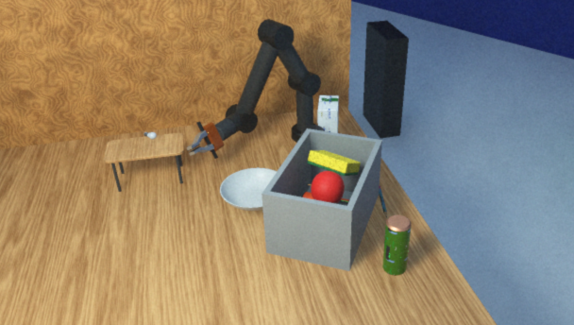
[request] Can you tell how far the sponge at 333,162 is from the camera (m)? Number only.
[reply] 1.24
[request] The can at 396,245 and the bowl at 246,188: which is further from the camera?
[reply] bowl
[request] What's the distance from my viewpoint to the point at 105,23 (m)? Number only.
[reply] 1.53
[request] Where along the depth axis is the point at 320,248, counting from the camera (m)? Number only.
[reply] 1.15
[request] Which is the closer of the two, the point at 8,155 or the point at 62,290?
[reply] point at 62,290
